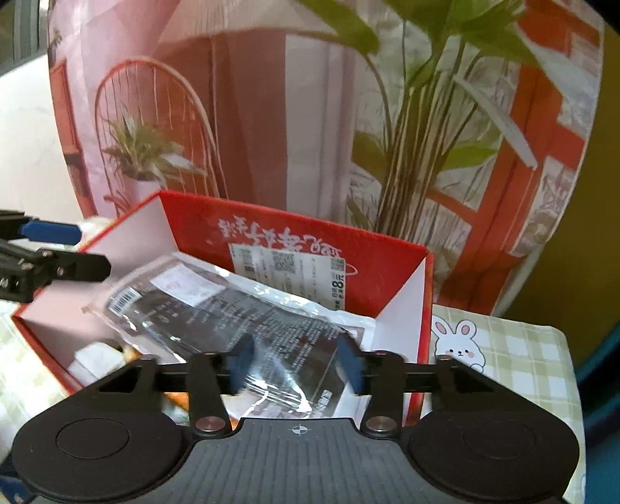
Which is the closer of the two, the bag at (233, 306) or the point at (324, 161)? bag at (233, 306)
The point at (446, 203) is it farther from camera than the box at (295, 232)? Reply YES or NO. YES
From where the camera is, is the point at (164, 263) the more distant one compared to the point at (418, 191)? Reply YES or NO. NO
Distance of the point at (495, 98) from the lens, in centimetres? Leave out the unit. 22.9
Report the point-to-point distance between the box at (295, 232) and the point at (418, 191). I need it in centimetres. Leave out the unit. 20.6
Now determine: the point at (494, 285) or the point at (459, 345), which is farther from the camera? point at (494, 285)
